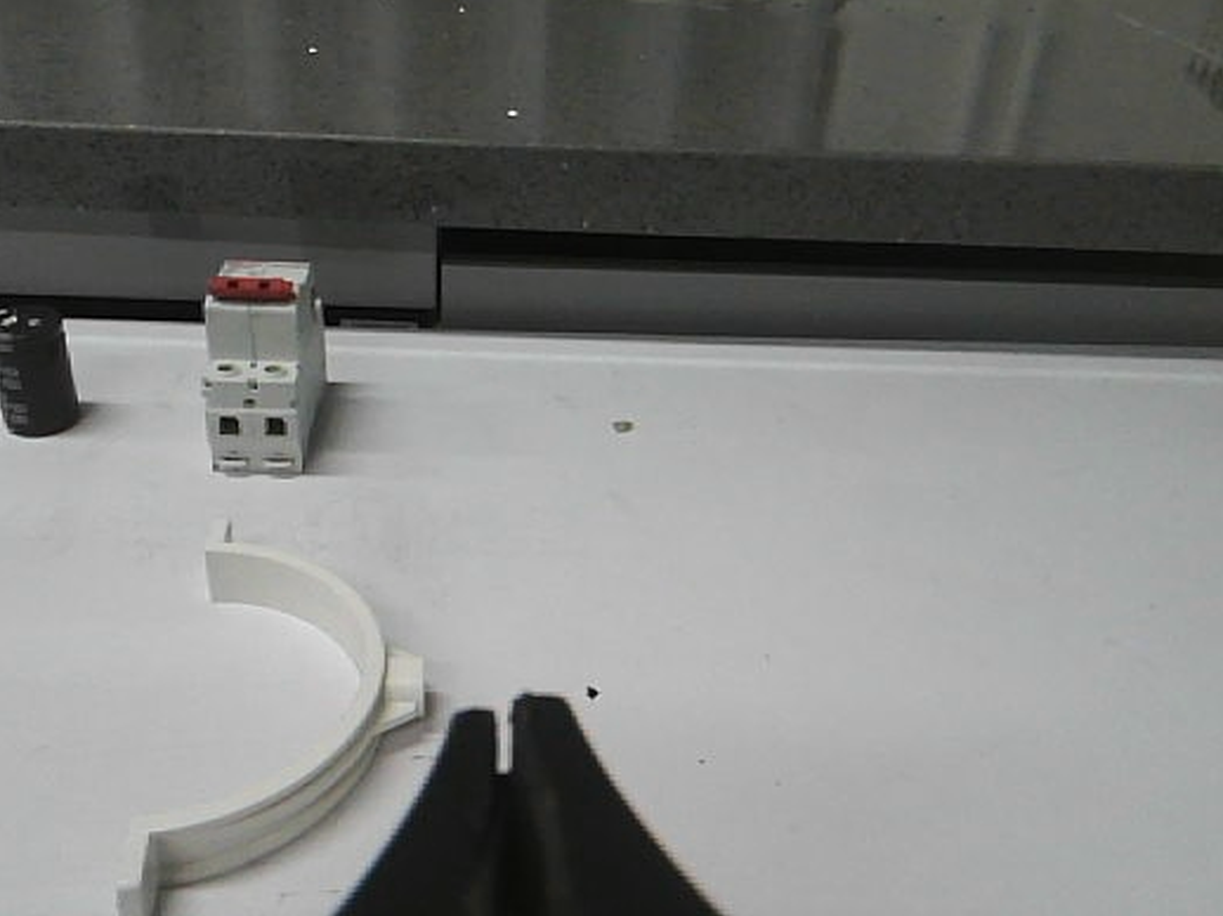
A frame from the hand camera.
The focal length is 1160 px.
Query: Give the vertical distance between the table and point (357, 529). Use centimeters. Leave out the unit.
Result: 0.0
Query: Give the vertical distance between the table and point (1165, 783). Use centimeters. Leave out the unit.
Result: 0.0
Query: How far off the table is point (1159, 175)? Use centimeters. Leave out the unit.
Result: 9.5
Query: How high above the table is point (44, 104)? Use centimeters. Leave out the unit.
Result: 10.0
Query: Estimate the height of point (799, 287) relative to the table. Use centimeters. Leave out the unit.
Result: 3.2
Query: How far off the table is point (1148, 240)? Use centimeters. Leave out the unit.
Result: 6.5
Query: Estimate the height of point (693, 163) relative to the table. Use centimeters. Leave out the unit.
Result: 9.4
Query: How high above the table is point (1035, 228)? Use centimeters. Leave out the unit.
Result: 6.8
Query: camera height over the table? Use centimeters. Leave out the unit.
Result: 24.9
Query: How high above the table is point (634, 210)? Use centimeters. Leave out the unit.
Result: 7.1
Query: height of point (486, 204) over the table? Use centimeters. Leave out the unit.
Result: 7.2
